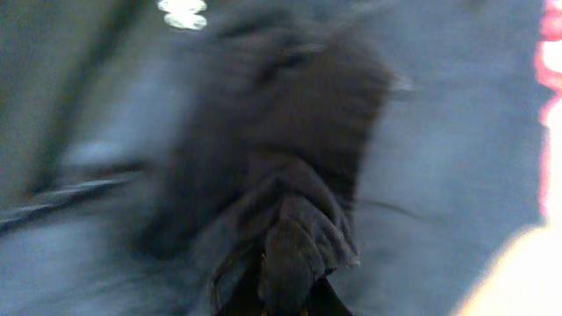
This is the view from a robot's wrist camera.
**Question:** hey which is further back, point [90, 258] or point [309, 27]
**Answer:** Point [309, 27]

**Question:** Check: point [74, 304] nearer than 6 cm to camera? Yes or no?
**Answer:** No

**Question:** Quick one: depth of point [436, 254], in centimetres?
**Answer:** 19.4 cm

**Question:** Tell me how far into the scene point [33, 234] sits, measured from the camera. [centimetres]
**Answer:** 11.1 cm

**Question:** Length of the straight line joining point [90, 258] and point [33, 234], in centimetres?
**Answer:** 2.2 cm

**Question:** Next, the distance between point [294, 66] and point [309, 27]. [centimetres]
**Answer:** 2.6 cm

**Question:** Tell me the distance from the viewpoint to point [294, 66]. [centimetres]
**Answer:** 16.2 cm

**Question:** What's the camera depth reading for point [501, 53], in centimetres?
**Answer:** 23.7 cm

